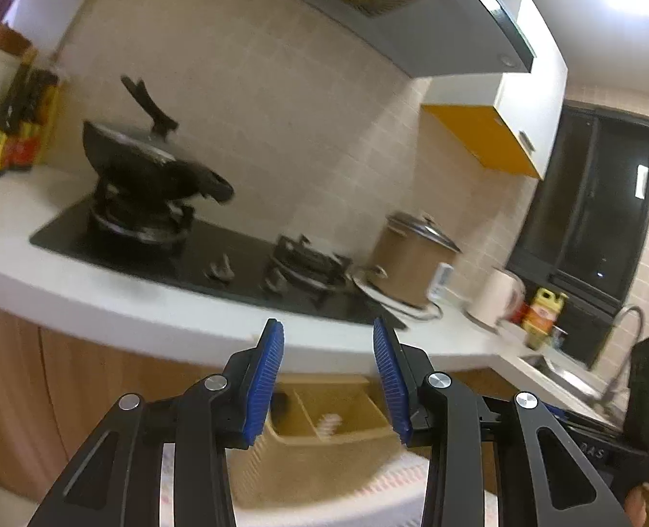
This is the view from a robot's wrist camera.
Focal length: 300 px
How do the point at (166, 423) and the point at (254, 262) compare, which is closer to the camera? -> the point at (166, 423)
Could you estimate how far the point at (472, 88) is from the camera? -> 81.7 cm
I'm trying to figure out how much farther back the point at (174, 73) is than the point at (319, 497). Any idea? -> 37.0 cm
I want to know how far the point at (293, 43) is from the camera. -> 73.7 cm
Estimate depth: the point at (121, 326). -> 27.5 cm
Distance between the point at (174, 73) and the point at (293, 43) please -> 37.5 cm
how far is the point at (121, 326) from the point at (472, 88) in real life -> 115.2 cm
